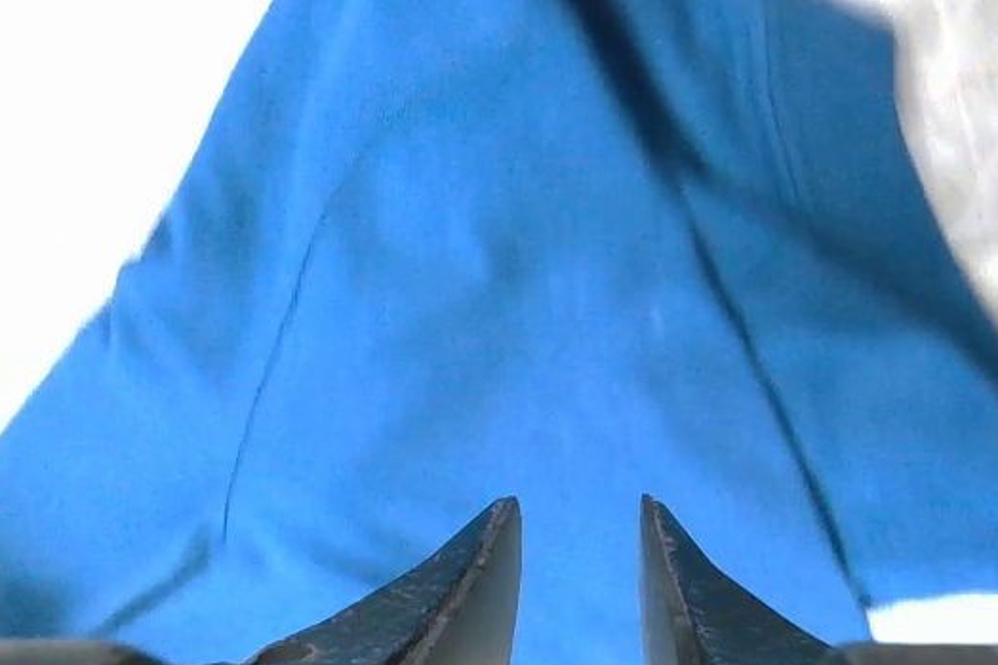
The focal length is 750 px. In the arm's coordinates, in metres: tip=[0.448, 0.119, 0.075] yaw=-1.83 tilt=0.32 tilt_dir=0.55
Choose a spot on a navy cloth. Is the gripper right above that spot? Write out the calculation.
Navy cloth: pixel (574, 241)
Where the gripper would land: (637, 360)
Offset right in the image ≈ -0.016 m
Offset up in the image ≈ 0.032 m
Image right, in the arm's axes = (cos(yaw), sin(yaw)) = (cos(-1.83), sin(-1.83)) = (-0.256, -0.967)
Image up, in the arm's axes = (-sin(yaw), cos(yaw)) = (0.967, -0.256)
Move = offset right × image right + offset up × image up = -0.016 × (-0.256, -0.967) + 0.032 × (0.967, -0.256) = (0.035, 0.007) m
Target = tip + move = (0.448, 0.119) + (0.035, 0.007) = (0.483, 0.126) m
Distance to move = √(0.035² + 0.007²) = 0.036 m
Lined up (within 0.02 m)? 0.036 ≥ 0.02, so no
